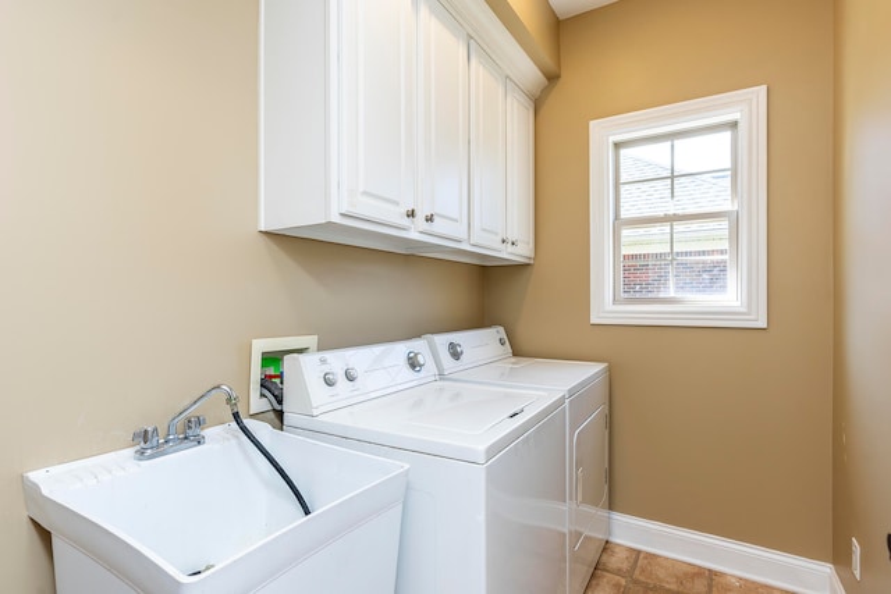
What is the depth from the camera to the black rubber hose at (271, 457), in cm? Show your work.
Edges: (233, 410), (310, 513)
Actual size across the line of sight ≈ 31.6 cm
Size in the image = √((310 - 233)² + (513 - 410)²) = 129 px
Focal length ≈ 430 px
Depth = focal length · actual size / size in the image = 430 · 31.6 / 129 = 105.3 cm
